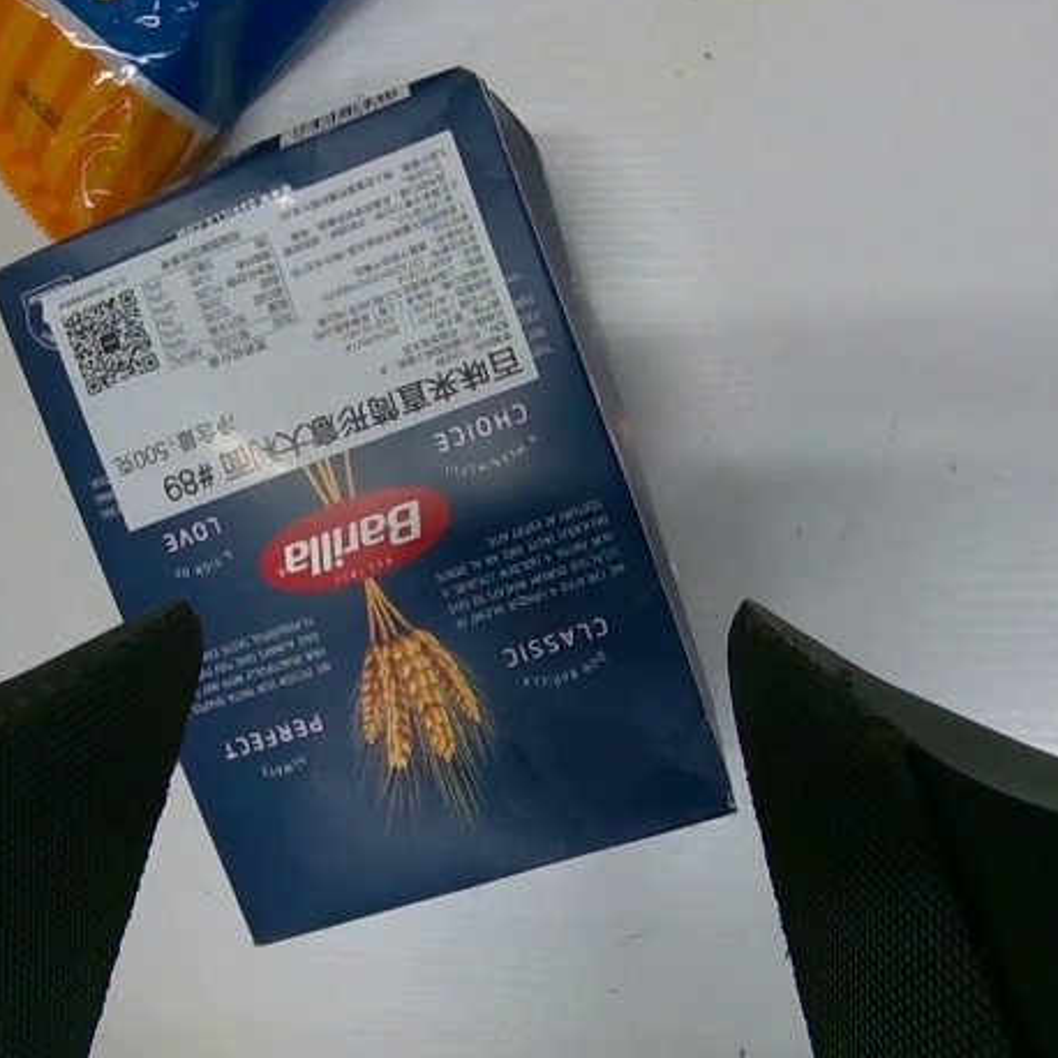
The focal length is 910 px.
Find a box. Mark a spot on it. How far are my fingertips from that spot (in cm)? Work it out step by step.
Where the fingertips would meet: at (457, 614), depth ≈ 14.9 cm
Box: at (317, 393), depth ≈ 22.6 cm
Forward = object depth - fingertip depth = 22.6 - 14.9 = 7.7 cm
Right of the fingertips ≈ -3.8 cm
Down from the fingertips ≈ -4.6 cm
Total distance = √(forward² + right² + down²) = √(7.7² + (-3.8)² + (-4.6)²) = 9.7 cm
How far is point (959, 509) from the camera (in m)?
0.281
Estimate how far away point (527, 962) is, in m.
0.318
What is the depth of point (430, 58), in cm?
28.5
